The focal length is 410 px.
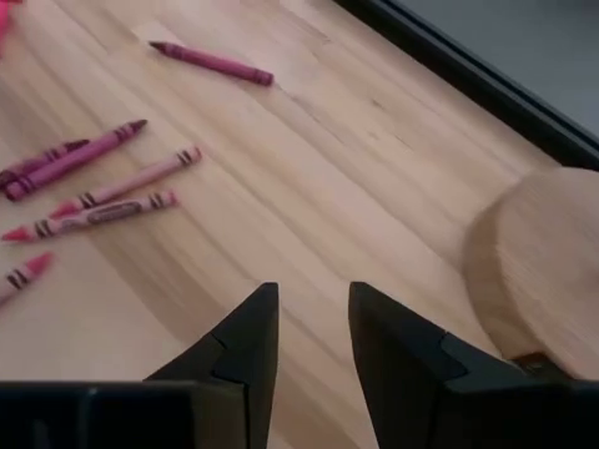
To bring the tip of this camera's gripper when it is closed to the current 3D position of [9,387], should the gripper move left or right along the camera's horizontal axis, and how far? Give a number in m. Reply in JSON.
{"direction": "left", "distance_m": 0.030}

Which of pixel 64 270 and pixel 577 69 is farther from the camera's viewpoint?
pixel 577 69

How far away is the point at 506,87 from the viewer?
303 millimetres

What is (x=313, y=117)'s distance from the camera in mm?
281

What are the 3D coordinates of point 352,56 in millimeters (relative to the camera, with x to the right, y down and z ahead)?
(41, -131, 318)

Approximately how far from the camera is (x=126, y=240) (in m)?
0.217

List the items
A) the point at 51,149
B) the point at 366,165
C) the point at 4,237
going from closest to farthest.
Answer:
the point at 4,237 → the point at 51,149 → the point at 366,165

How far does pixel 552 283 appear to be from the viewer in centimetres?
21.0

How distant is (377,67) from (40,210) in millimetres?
254

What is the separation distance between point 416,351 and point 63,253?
201 millimetres

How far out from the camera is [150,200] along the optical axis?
0.225m

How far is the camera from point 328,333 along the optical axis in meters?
0.212

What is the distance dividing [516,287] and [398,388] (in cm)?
16.0

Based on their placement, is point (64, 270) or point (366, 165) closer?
point (64, 270)

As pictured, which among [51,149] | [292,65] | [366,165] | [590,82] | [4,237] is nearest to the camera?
[4,237]

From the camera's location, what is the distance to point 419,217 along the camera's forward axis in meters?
0.256

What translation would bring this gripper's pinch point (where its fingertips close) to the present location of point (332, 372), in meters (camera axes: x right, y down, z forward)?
(0.011, 0.055, 0.093)

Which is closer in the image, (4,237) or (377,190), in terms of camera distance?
(4,237)

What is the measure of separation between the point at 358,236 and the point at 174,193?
11.2 centimetres

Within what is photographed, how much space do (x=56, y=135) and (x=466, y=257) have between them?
25.9 centimetres

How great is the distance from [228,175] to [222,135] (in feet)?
0.102

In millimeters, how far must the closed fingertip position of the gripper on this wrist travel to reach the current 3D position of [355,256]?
129

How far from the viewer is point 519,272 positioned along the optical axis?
210mm

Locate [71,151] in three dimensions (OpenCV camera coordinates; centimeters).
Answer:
(-13.4, -4.3, 23.1)

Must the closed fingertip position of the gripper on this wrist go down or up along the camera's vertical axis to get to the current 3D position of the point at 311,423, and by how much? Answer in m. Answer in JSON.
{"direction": "down", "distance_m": 0.075}

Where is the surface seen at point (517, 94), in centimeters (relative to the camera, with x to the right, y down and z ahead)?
(16.1, -9.6, 30.5)

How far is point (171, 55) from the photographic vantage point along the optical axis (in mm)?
284
